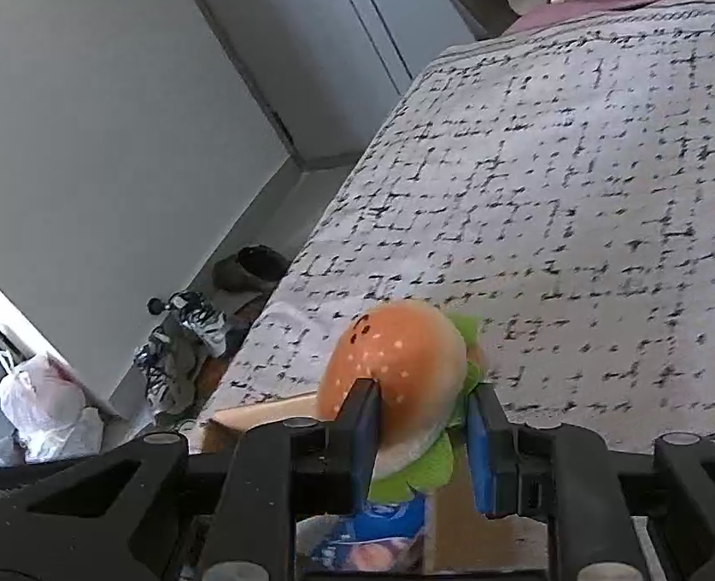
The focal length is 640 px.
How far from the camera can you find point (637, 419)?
0.312m

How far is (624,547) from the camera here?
62 millimetres

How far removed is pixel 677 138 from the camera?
452mm

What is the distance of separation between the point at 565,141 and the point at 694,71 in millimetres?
144

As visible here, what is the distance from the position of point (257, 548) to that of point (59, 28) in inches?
58.00

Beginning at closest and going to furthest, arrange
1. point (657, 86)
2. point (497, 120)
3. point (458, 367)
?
point (458, 367) → point (657, 86) → point (497, 120)

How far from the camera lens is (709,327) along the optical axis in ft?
1.045

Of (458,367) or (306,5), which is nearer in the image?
(458,367)

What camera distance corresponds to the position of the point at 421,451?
13.7cm

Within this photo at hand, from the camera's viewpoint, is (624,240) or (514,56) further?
(514,56)

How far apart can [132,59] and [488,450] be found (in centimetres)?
153.2

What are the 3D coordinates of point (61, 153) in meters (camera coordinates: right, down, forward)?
(-0.655, -0.286, 1.275)

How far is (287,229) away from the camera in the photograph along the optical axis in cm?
163.9

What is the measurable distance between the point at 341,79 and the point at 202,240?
1.755 feet

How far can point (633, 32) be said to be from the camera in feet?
1.909

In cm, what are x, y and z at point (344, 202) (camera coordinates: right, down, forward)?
(-1.3, -8.7, 63.1)

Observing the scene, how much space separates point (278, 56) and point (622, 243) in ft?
4.484

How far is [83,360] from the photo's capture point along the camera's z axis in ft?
4.338

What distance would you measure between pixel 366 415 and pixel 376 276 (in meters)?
0.408

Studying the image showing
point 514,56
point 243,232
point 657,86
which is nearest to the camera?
point 657,86

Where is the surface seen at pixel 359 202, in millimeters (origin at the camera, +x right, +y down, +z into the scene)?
(1, -85, 618)

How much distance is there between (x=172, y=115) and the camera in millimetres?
1511
